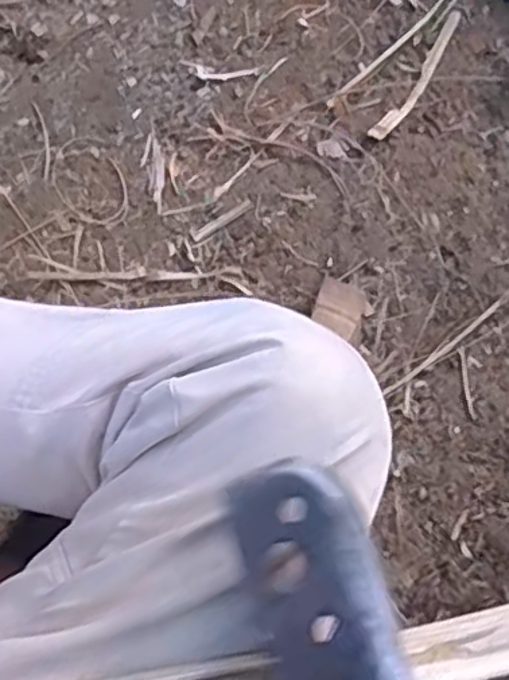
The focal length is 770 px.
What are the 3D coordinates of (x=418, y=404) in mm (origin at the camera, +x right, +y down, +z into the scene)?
(148, 58, 722)

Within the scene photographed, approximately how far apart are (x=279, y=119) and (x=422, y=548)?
431mm

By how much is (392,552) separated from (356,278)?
25.0 centimetres

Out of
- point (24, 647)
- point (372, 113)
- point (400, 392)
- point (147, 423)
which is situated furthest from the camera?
point (372, 113)

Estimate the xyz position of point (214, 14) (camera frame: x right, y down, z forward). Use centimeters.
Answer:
(-4.3, -35.2, 80.7)

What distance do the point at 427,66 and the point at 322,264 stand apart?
0.864 ft

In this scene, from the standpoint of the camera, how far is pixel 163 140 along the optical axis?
761 mm

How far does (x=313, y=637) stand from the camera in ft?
1.087

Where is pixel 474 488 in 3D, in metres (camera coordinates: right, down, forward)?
(0.194, 0.130, 0.714)

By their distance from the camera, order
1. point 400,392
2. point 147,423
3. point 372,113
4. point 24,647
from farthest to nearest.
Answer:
point 372,113 → point 400,392 → point 147,423 → point 24,647

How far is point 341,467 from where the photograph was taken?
0.373 m

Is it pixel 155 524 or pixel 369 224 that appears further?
pixel 369 224

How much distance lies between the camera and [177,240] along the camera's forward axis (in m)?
0.738

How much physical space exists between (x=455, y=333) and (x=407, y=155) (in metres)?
0.190

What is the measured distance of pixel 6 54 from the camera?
771 millimetres

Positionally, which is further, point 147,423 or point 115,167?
point 115,167

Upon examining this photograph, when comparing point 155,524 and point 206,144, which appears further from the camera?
point 206,144

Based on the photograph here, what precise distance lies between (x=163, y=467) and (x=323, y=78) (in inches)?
21.80

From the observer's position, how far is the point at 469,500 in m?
0.711

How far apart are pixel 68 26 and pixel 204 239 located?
0.914 ft

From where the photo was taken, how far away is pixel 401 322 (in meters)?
0.739

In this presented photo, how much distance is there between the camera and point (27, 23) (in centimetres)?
77.8

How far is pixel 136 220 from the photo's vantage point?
2.422 ft
